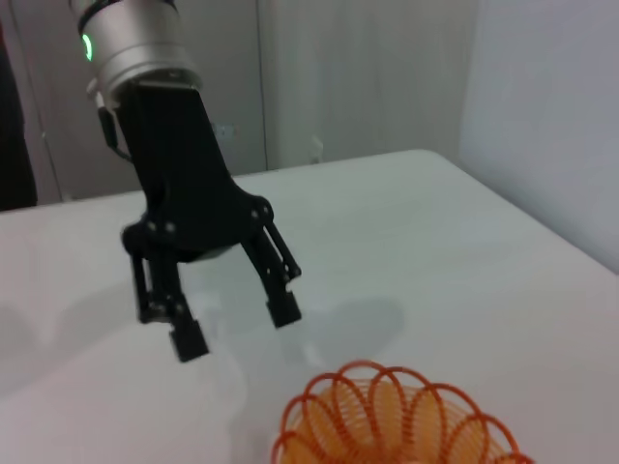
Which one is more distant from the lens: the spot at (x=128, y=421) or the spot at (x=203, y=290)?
the spot at (x=203, y=290)
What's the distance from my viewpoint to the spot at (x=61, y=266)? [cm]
58 cm
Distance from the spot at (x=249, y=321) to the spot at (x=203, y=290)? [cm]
7 cm
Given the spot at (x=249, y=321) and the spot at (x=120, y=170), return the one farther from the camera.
the spot at (x=120, y=170)
